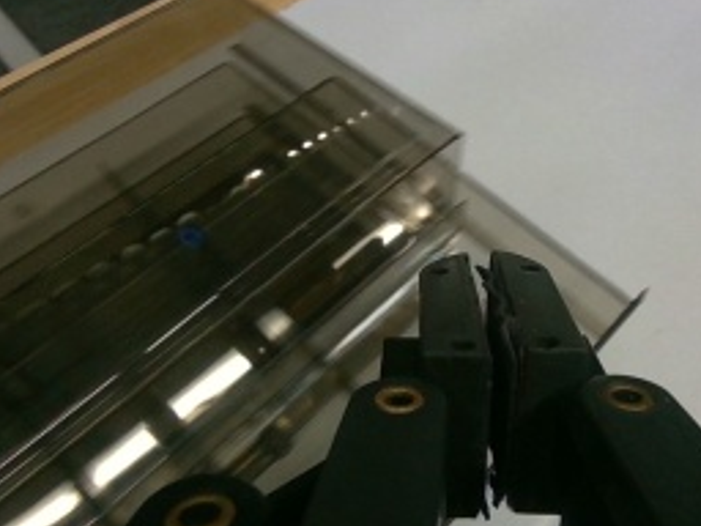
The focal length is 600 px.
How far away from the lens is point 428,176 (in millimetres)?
201

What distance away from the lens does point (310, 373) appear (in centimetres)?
23.0

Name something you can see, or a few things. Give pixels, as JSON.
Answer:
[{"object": "smoked transparent plastic box", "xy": [157, 297]}]

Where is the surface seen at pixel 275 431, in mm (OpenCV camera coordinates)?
(-29, 66, 236)

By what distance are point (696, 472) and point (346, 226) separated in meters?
0.141

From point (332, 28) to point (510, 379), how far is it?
35.6 cm

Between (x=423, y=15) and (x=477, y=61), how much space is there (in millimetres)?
57

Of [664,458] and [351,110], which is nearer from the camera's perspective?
[664,458]

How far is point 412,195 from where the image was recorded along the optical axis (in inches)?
8.00

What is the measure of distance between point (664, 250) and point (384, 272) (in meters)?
0.158

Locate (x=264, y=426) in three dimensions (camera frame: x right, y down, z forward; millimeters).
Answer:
(-32, 63, 231)

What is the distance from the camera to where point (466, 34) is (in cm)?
38.2

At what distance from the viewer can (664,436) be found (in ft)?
0.203

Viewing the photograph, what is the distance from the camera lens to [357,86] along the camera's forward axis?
0.706ft

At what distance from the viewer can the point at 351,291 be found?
214mm

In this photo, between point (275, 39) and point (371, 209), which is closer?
point (371, 209)

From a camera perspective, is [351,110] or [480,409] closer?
[480,409]

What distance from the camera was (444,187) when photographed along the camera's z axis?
0.698ft
